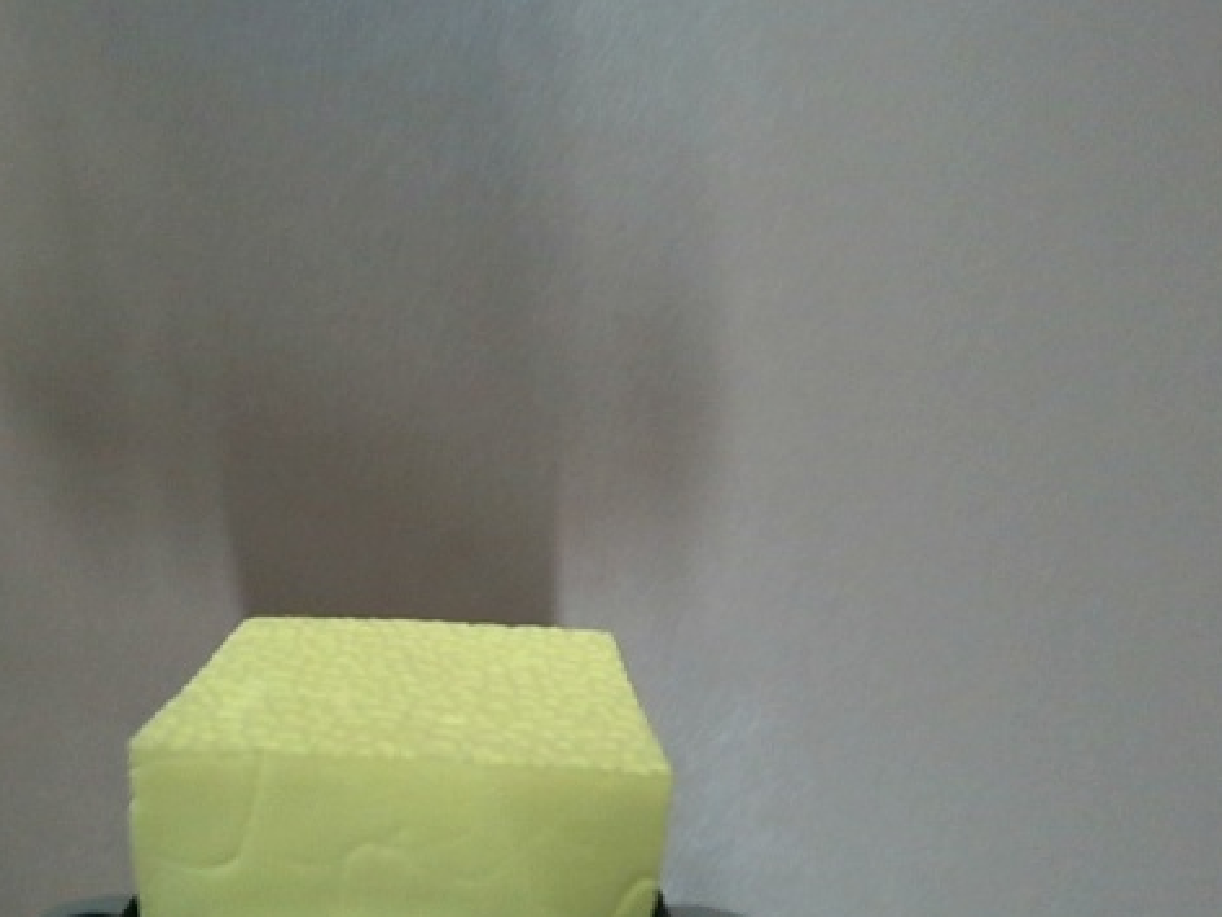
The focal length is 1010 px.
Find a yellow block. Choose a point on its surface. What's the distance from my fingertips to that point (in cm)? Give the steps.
Where the fingertips would meet: pixel (416, 885), depth ~ 16.4 cm
Yellow block: pixel (399, 819), depth ~ 11.2 cm
Ahead = object depth - fingertip depth = 11.2 - 16.4 = -5.2 cm
Right of the fingertips ~ 0.2 cm
Down from the fingertips ~ -2.7 cm
Total distance = sqrt(ahead**2 + right**2 + down**2) = sqrt((-5.2)**2 + 0.2**2 + (-2.7)**2) = 5.9 cm
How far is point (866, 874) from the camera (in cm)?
21.7
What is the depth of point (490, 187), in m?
0.198
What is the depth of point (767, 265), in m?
0.197
